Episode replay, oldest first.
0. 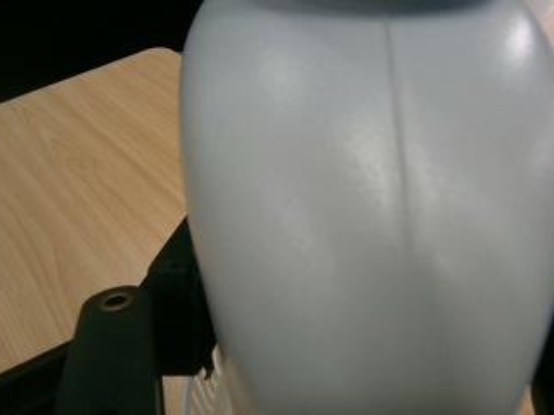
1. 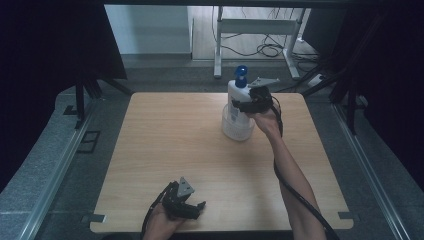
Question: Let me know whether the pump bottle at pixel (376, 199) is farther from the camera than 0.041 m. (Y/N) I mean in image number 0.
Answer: Y

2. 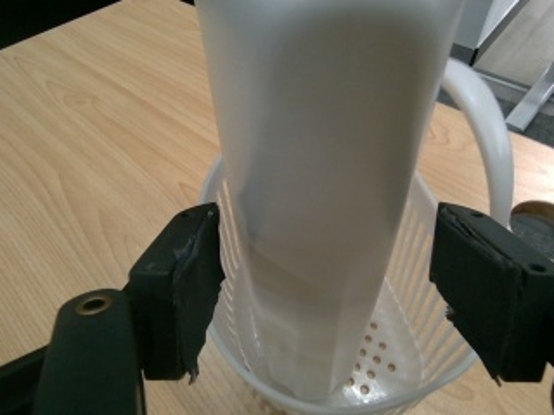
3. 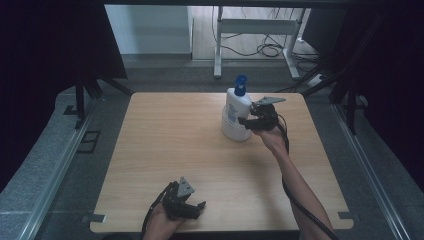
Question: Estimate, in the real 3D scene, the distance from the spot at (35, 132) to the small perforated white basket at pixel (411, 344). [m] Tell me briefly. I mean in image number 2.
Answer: It comes to 0.35 m.

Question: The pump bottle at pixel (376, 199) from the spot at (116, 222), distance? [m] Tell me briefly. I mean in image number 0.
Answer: Roughly 0.31 m.

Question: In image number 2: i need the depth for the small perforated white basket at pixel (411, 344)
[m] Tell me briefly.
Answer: I'd estimate 0.20 m.

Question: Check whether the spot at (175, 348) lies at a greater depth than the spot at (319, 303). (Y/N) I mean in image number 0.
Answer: Y

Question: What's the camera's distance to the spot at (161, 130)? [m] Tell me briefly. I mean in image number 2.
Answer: Roughly 0.33 m.

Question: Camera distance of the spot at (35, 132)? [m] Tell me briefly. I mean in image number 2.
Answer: 0.34 m or so.

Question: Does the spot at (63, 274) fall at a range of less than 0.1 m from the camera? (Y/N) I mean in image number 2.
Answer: N

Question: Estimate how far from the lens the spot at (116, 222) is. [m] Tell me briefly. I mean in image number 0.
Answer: Looks like 0.33 m.

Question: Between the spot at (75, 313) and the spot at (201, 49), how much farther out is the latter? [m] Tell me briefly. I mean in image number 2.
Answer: About 0.35 m further away.

